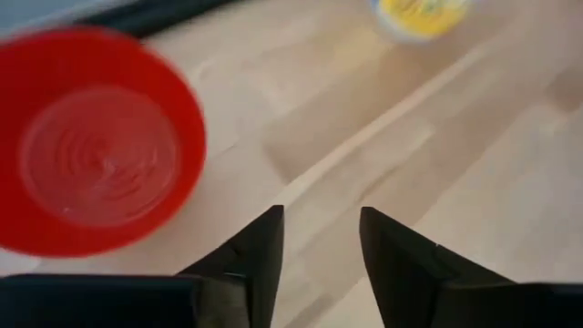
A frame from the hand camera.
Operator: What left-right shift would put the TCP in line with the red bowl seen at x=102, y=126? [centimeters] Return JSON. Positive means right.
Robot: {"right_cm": -13.4}
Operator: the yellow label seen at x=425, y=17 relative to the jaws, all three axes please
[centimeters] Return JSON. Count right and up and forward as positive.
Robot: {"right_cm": 10.7, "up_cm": 9.2, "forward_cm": 19.6}
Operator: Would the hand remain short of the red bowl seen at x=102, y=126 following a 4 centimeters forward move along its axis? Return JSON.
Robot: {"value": true}
